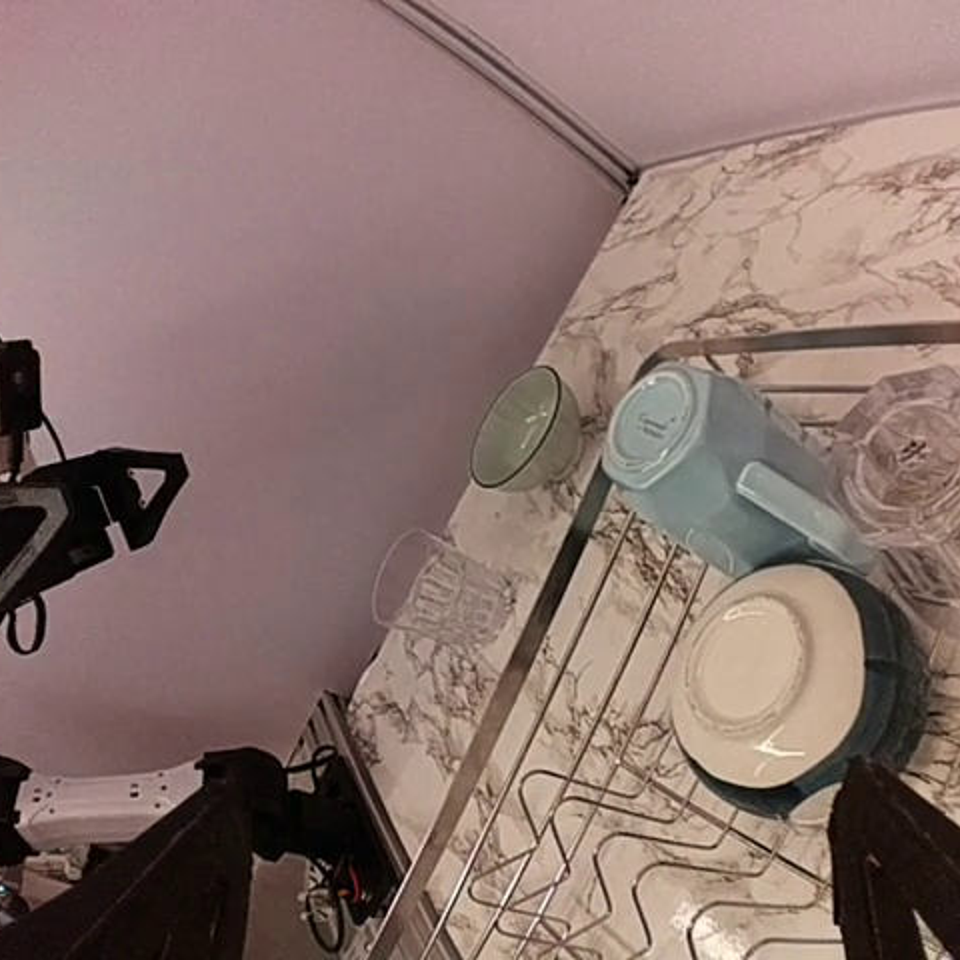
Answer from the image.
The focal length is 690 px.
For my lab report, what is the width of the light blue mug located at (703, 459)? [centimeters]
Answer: Approximately 7.3 centimeters
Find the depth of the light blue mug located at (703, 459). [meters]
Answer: Approximately 0.266 meters
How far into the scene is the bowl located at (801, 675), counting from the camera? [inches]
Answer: Approximately 9.1 inches
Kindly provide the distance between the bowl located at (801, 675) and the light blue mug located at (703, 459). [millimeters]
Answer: Approximately 92 millimeters
